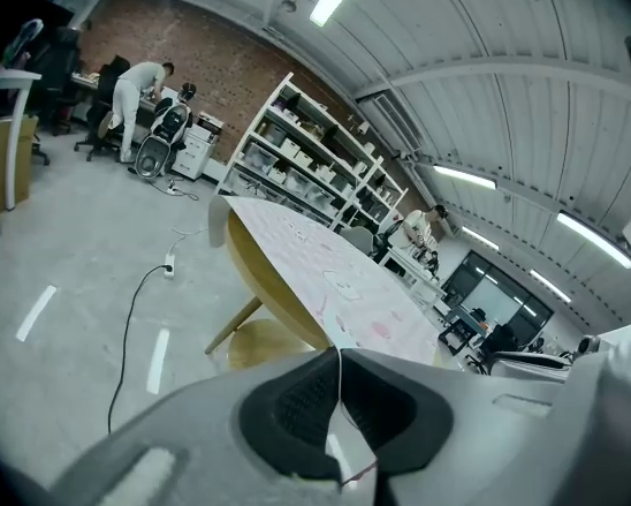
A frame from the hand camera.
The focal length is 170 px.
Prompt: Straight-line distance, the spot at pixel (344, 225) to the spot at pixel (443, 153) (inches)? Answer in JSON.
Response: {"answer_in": 95.0}

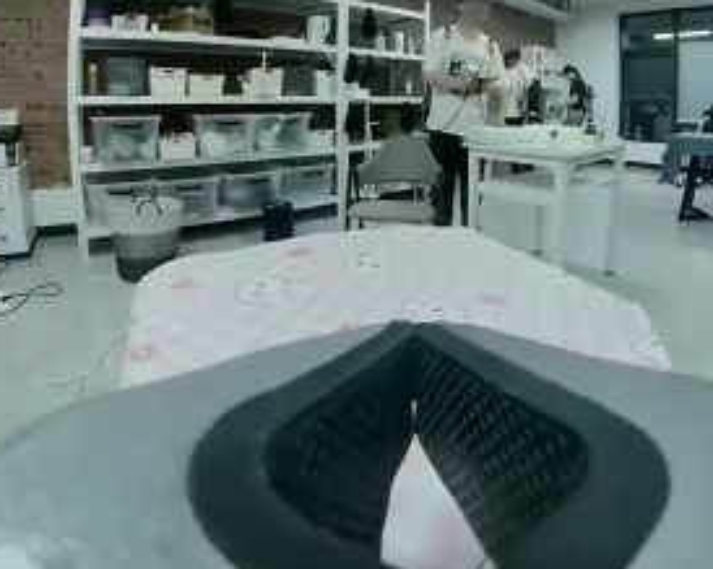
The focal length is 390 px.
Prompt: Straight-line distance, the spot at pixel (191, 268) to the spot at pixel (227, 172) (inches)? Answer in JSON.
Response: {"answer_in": 99.2}

